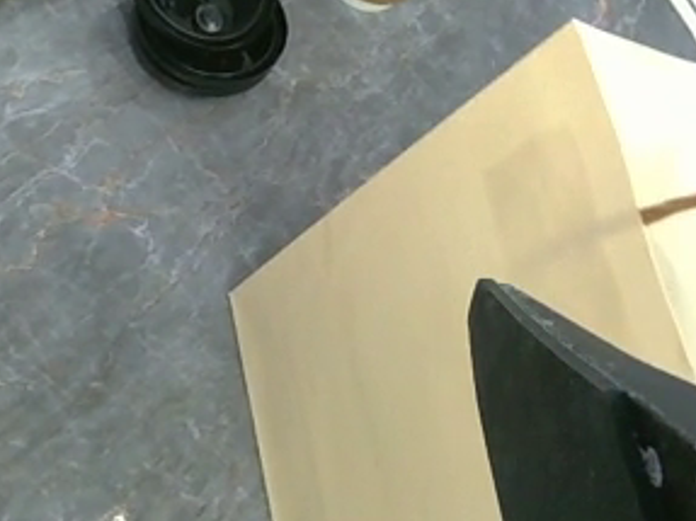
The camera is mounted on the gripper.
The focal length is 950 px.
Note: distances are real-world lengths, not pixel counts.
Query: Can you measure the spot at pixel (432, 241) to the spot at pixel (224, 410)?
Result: Around 0.185 meters
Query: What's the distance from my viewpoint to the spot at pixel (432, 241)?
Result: Around 0.351 meters
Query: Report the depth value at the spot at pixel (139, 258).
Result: Around 0.492 meters
